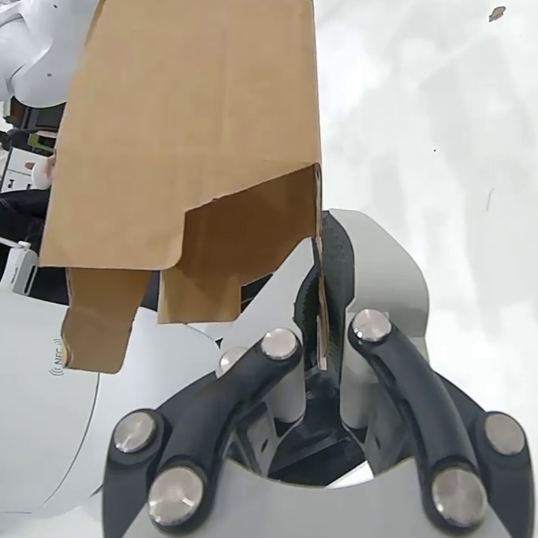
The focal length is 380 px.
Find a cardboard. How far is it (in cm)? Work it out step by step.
Location: (190, 162)
Edge pixels: (58, 139), (318, 135)
Span in pixels = sqrt((318 - 58)**2 + (139 - 135)**2) = 260 px
Real span ~ 7.4 cm
Depth = focal length * real span / span in pixels = 380 * 7.4 / 260 = 10.8 cm
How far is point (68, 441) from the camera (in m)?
0.347
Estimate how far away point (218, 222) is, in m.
0.173
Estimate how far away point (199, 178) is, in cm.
11.0
